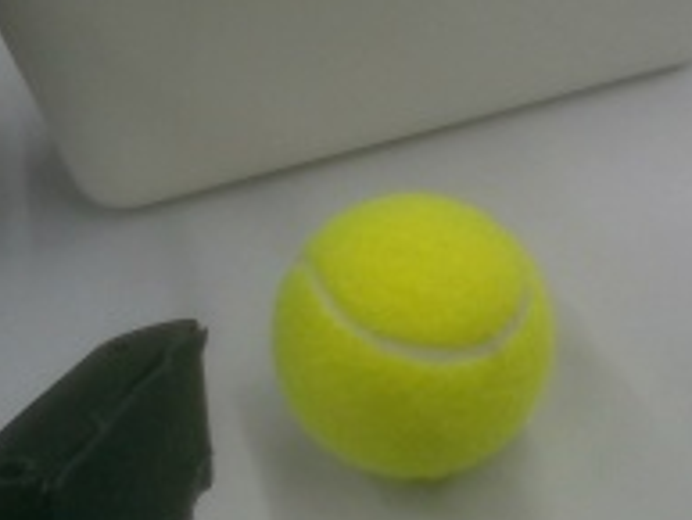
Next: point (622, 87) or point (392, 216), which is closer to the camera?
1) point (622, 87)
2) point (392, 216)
2
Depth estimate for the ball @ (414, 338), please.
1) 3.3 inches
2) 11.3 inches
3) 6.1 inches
3
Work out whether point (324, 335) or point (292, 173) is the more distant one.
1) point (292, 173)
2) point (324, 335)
1
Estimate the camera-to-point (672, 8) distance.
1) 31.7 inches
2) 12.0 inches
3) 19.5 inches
2
